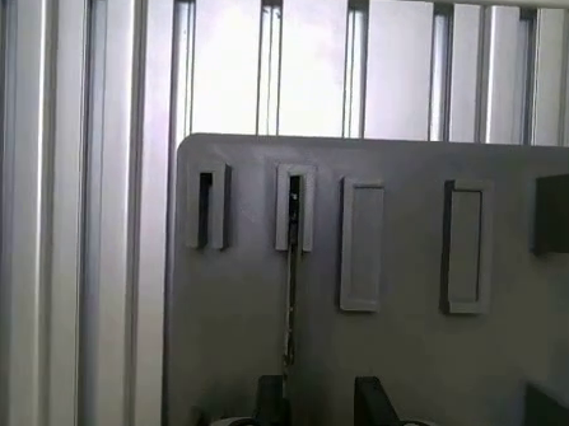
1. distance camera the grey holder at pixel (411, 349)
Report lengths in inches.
Depth: 8.8 in.
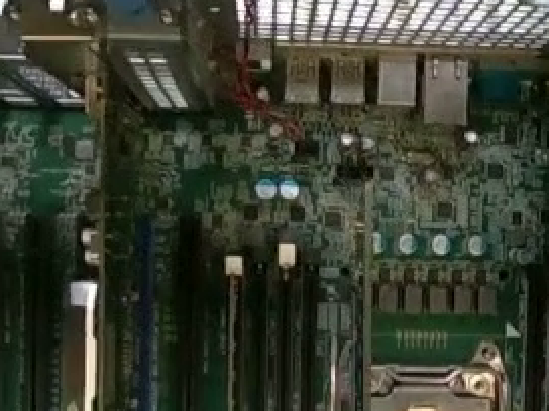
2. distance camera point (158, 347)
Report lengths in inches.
Depth: 12.8 in.
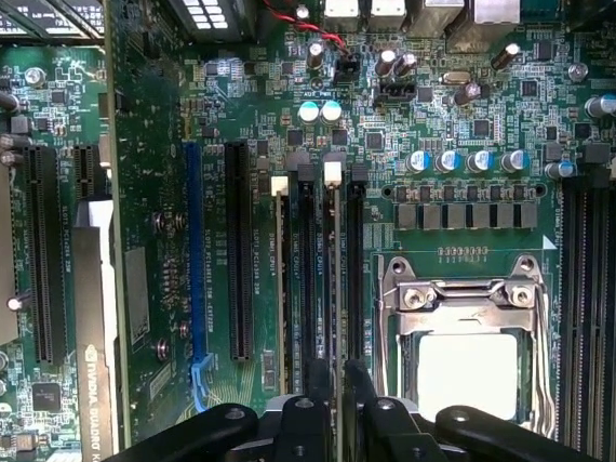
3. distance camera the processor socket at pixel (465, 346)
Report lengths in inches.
Depth: 7.0 in.
